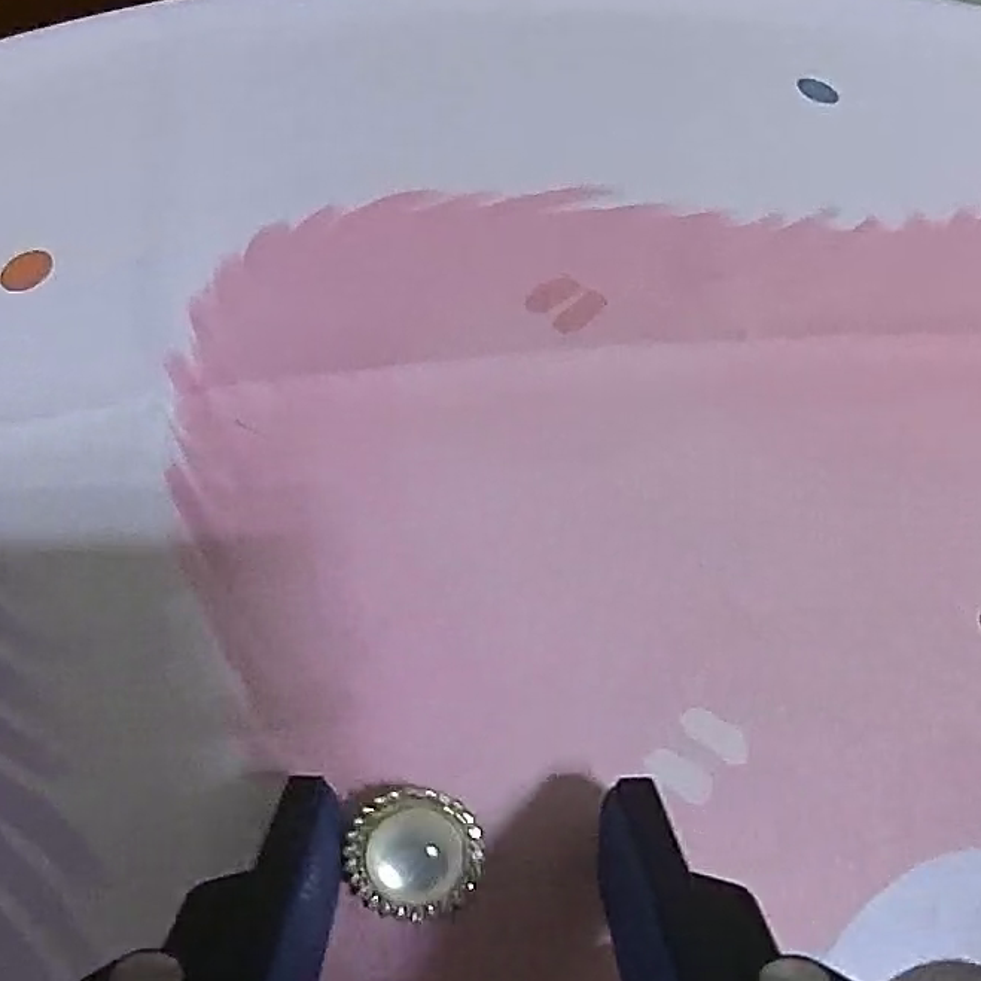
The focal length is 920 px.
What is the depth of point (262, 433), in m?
0.16
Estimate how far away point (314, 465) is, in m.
0.16
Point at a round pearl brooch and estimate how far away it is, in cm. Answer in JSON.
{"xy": [411, 856], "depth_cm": 12.6}
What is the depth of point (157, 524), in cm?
15.2
